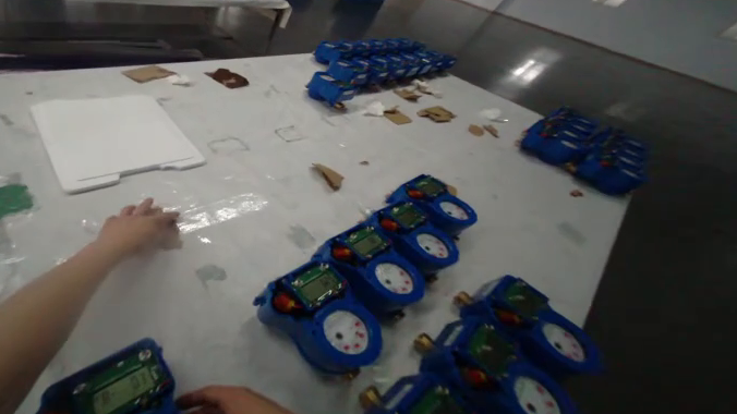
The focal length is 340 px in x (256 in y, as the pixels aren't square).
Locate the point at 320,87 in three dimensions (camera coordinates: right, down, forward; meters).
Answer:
(-0.126, -0.470, 0.951)

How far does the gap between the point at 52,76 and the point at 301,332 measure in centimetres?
93.4

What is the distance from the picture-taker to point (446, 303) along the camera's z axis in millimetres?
699

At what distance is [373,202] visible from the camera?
80.5 centimetres

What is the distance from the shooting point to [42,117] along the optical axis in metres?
0.511

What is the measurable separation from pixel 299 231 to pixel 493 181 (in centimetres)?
64.5

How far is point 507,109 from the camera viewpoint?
1.591 m

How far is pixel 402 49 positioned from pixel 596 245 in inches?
44.63

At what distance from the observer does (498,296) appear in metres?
0.610

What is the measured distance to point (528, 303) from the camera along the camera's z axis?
0.616 metres

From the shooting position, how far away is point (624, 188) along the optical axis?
4.282 feet

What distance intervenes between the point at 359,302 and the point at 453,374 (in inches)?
5.02

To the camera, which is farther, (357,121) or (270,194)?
(357,121)

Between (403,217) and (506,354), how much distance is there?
0.236 metres

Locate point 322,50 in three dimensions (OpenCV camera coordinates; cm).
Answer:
(-15.1, -80.2, 119.3)

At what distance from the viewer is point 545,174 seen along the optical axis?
1259 millimetres

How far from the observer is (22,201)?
0.423m

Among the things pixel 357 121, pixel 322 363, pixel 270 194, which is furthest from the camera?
pixel 357 121

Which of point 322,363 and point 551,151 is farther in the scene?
point 551,151

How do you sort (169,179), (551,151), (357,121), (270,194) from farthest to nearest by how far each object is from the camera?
(551,151)
(357,121)
(270,194)
(169,179)

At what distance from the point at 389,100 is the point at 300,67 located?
378mm

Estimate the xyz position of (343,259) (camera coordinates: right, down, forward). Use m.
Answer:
(-0.039, 0.095, 0.520)
